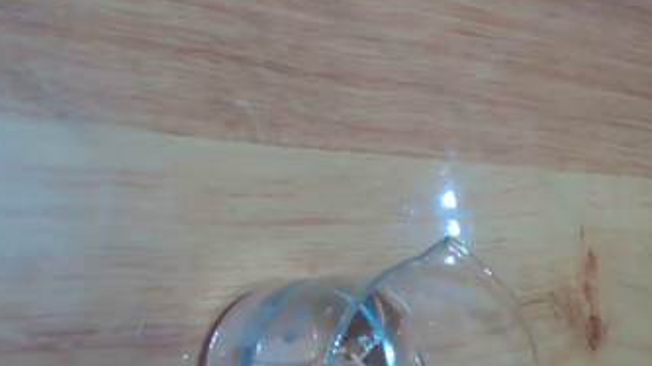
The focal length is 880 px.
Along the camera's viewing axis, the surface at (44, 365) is 0.327 m out.
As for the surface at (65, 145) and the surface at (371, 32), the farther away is the surface at (371, 32).
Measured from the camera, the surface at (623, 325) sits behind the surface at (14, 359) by 0.159 m.
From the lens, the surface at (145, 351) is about 0.348 m away.
